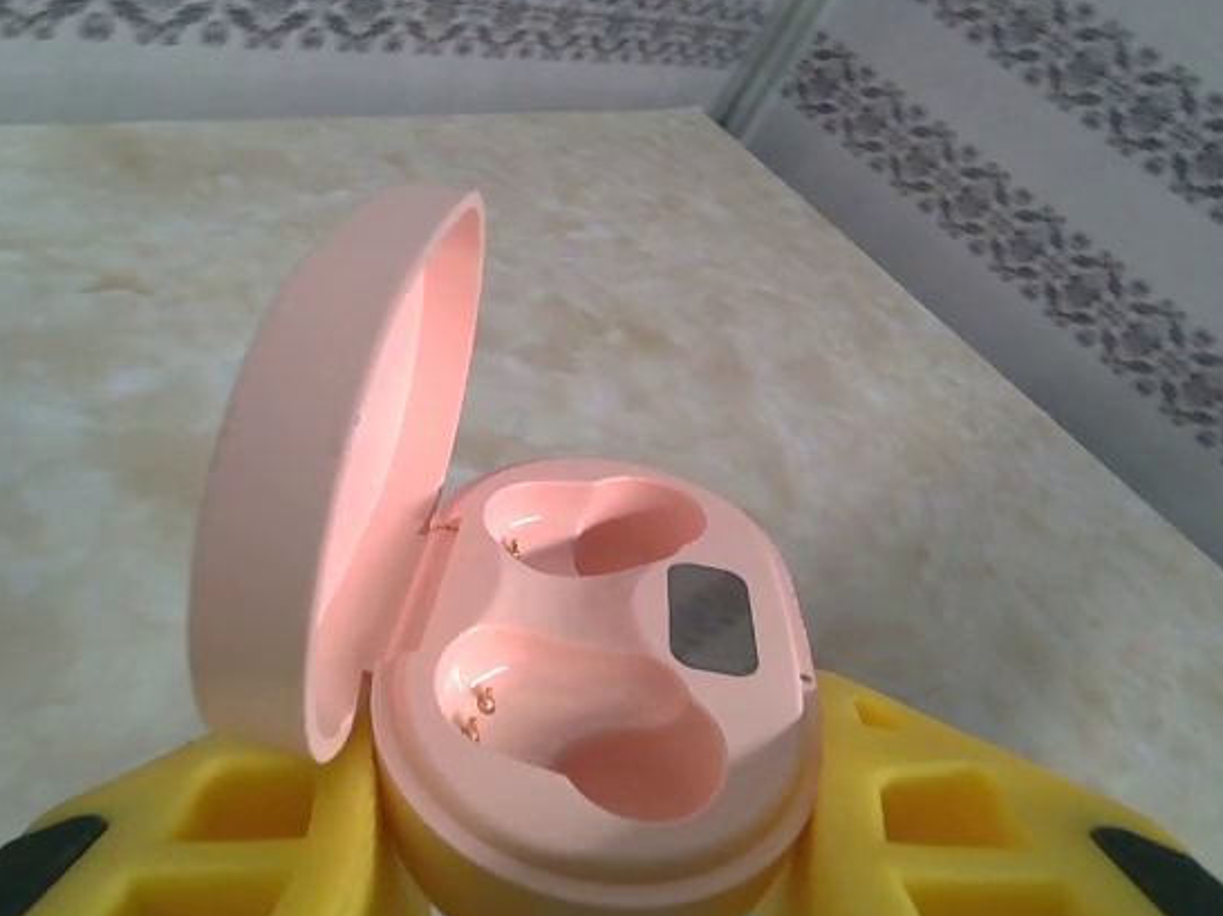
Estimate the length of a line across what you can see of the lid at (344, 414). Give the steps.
True size ~ 4.7 cm
Opposite edges: (245, 738), (414, 187)
Size in the image = sqrt((414 - 245)**2 + (738 - 187)**2) = 576 px
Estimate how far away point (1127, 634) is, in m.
0.532
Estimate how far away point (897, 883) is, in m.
0.057
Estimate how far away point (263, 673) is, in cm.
5.9
